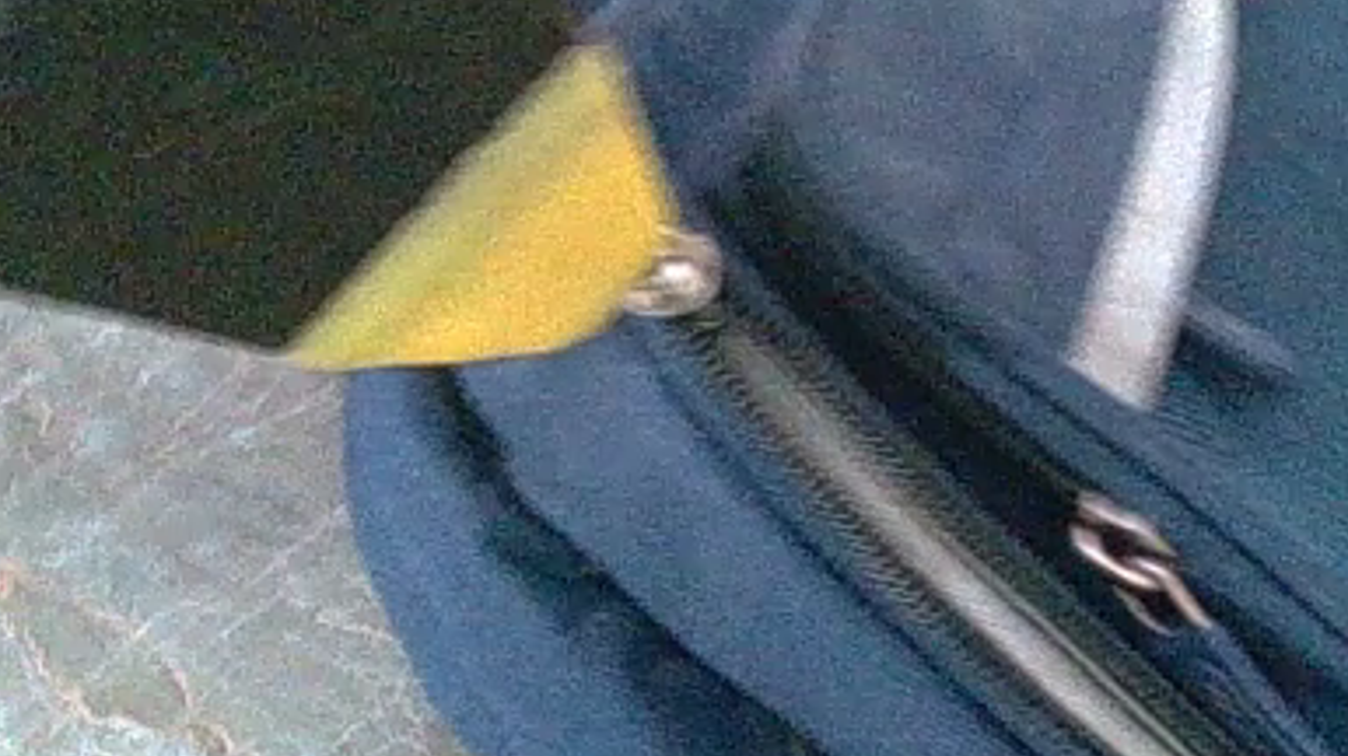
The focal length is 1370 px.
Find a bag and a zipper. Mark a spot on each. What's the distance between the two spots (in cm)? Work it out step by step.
Bag: at (1174, 460), depth ≈ 15.2 cm
Zipper: at (1094, 708), depth ≈ 14.8 cm
Difference in the image plane ≈ 2.9 cm
Depth difference = 15.2 - 14.8 = 0.4 cm
Straight-line distance = sqrt(difference in the image plane^2 + depth difference^2) = sqrt(2.9^2 + 0.4^2) = 2.9 cm
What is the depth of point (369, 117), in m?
0.099
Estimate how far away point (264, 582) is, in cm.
28.2
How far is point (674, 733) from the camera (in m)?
0.164
